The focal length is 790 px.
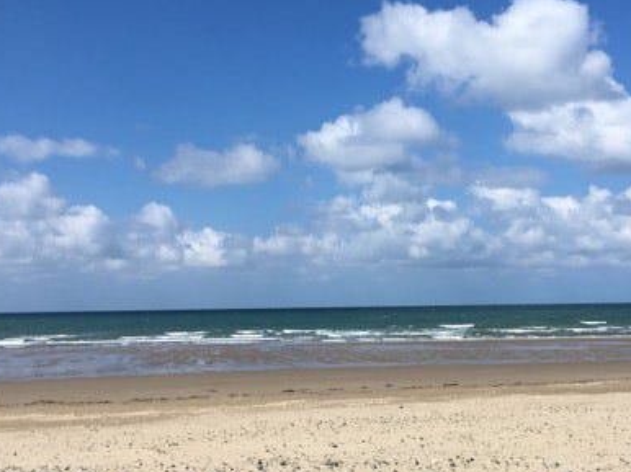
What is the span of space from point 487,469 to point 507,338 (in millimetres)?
46448

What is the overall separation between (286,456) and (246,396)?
12.9 metres

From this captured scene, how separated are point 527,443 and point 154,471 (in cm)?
642

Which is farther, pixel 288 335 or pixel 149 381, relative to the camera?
pixel 288 335

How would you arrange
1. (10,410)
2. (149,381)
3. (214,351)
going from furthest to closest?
(214,351), (149,381), (10,410)

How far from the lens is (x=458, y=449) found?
13324 mm

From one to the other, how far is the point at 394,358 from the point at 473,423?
24392 millimetres

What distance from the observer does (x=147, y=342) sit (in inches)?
2453

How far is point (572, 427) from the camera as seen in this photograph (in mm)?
15507

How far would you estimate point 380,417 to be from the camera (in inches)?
730

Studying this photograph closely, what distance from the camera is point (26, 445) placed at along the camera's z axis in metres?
16.2

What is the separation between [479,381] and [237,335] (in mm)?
42985

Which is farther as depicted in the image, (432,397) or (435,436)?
(432,397)

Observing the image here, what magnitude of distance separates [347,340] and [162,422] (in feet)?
131

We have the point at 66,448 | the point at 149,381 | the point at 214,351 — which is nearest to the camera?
the point at 66,448

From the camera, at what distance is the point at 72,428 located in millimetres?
18859

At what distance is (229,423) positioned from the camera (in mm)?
18611

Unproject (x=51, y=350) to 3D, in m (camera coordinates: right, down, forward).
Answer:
(-17.48, 7.72, 54.29)

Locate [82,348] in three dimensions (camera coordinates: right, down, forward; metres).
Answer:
(-15.96, 7.87, 55.98)

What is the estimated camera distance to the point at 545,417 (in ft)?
57.1

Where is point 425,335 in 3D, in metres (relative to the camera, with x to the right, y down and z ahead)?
(8.99, 8.15, 63.33)

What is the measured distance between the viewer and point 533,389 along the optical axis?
82.8 feet
